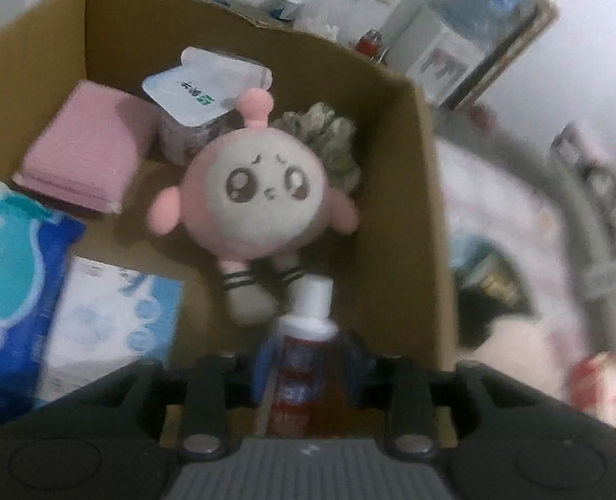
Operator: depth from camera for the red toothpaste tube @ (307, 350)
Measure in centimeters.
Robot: roughly 12.7 centimeters
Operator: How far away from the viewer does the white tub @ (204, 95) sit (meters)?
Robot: roughly 0.223 meters
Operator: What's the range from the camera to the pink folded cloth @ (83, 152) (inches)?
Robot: roughly 8.0 inches
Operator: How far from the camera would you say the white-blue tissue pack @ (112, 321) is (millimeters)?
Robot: roughly 172 millimeters
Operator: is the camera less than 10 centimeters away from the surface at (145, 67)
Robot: nope
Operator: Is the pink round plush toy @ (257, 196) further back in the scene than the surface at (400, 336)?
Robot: yep
